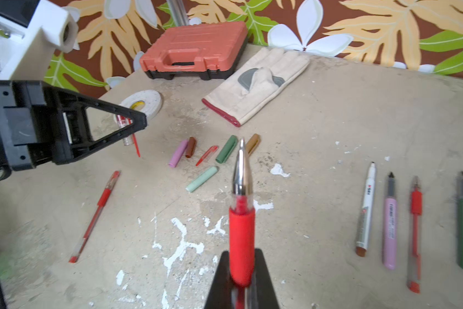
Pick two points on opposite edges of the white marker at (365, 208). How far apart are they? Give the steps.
True size: about 12.6 cm
Edge pixels: (360, 256), (370, 163)
Size in the image = sqrt((370 - 360)^2 + (256 - 163)^2) = 94 px
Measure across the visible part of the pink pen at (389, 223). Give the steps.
True size: about 12.0 cm
Edge pixels: (389, 268), (391, 172)
Size in the image = sqrt((391 - 389)^2 + (268 - 172)^2) = 96 px
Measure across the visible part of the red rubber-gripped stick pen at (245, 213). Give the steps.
True size: about 1.0 cm
Edge pixels: (229, 213), (255, 213)
Size in the image = 255 - 229 = 26 px
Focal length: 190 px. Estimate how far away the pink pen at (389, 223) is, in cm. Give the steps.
Distance = focal length * true size / size in the image = 190 * 12.0 / 96 = 23.8 cm
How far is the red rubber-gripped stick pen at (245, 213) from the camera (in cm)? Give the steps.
Distance = focal length * true size / size in the image = 190 * 1.0 / 26 = 7.3 cm
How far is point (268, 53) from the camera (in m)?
0.47
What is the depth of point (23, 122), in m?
0.14
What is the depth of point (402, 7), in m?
0.35
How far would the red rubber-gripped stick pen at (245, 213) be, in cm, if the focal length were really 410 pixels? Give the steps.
Distance = focal length * true size / size in the image = 410 * 1.0 / 26 = 15.8 cm
